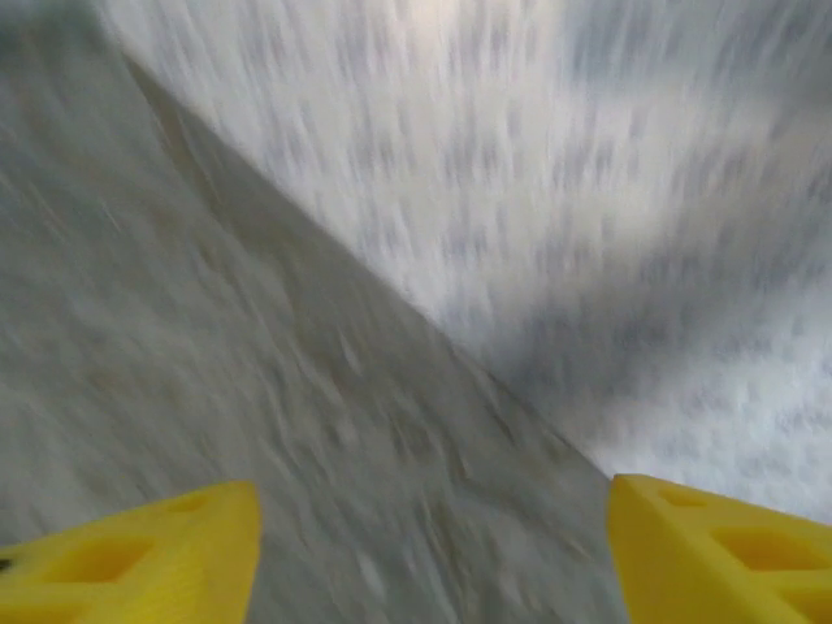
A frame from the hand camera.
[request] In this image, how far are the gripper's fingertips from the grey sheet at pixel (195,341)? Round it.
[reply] approx. 0.32 meters
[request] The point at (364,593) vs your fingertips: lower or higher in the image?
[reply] lower
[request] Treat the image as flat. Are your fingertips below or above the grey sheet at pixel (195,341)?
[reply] below
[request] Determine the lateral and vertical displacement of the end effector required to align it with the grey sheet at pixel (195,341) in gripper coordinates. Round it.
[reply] 0.17 meters left, then 0.10 meters down
